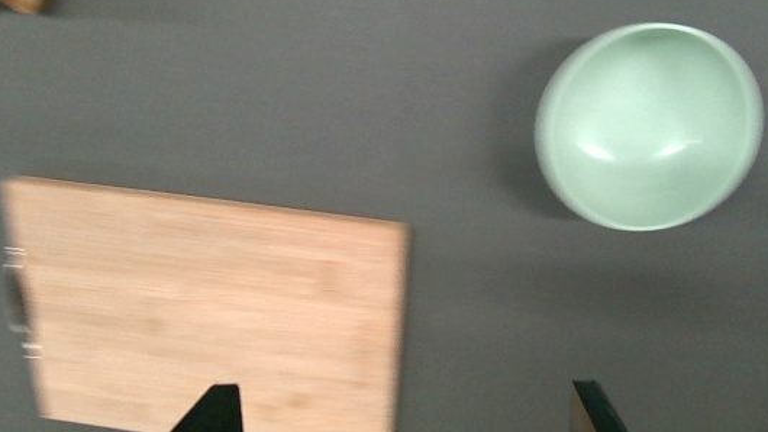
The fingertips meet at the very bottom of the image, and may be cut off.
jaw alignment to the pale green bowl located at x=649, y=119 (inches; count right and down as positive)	(6.2, -4.1)
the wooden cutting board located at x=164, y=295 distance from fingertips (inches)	15.2
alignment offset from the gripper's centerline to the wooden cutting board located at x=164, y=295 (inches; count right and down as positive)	(-9.0, 1.6)
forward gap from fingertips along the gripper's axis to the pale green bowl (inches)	9.7
